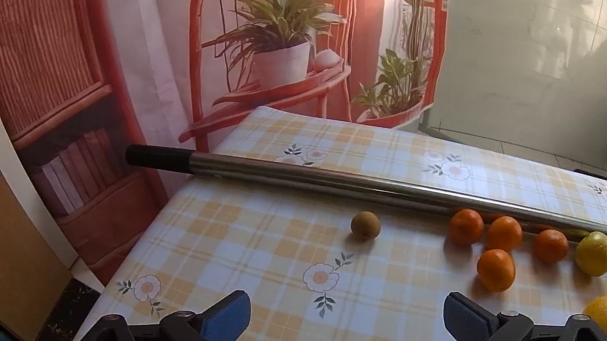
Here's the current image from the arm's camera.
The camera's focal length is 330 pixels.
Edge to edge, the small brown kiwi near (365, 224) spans 2.8 cm.
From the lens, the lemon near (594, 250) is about 26.4 cm away.
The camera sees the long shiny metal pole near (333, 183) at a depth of 34.7 cm.
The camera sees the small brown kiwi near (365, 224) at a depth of 30.7 cm.
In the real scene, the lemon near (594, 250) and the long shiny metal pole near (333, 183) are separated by 28.7 cm, point to point.
